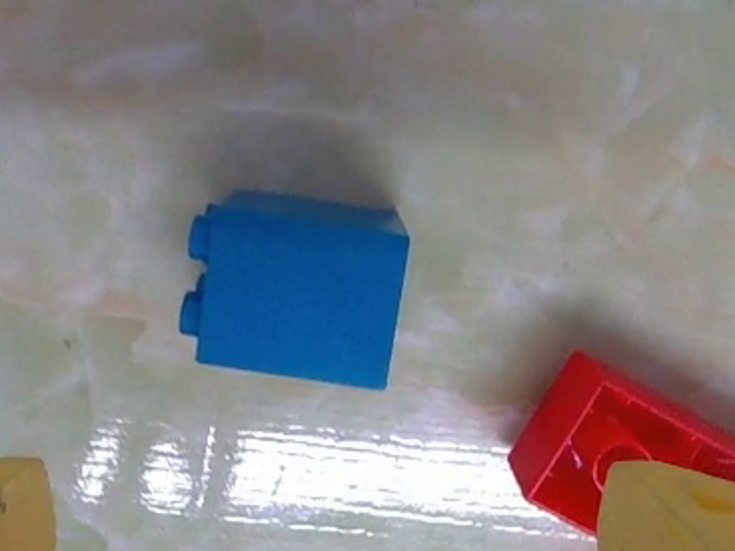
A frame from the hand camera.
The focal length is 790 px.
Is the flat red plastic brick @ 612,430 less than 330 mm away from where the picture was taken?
Yes

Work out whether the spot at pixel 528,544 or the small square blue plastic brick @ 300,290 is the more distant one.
The spot at pixel 528,544

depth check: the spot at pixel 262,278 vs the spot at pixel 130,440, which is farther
The spot at pixel 130,440

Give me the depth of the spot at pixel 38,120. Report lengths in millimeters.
175 mm

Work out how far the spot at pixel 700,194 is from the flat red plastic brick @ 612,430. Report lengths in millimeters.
58 mm

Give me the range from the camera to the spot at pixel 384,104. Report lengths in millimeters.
177 mm

